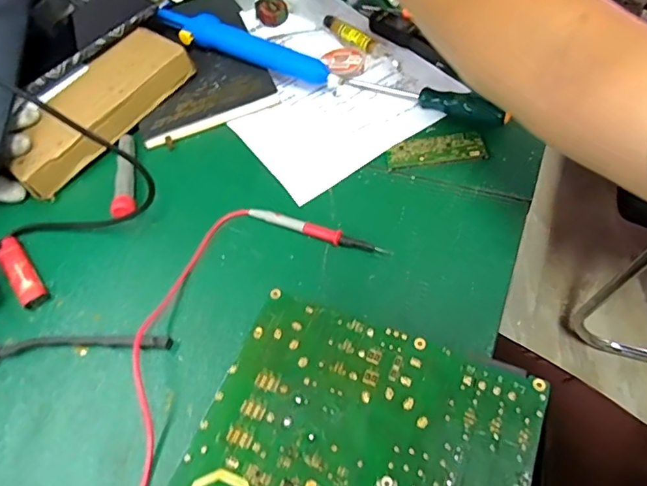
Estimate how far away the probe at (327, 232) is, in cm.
43.9
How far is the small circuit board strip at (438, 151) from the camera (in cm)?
48.1
